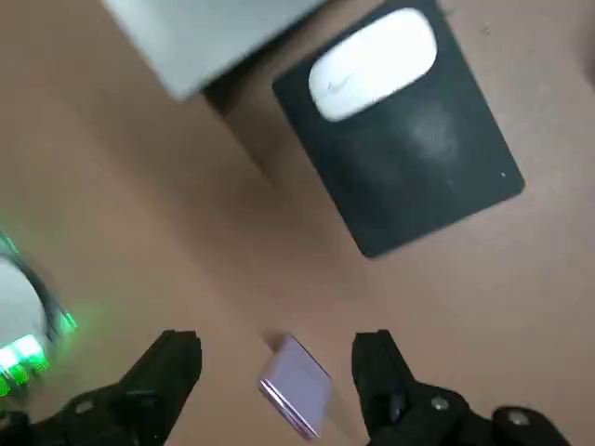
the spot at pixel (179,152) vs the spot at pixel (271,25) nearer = spot at pixel (271,25)
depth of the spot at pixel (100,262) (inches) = 18.6
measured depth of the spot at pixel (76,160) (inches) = 17.5
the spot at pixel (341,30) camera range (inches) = 13.1
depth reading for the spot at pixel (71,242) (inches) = 18.8
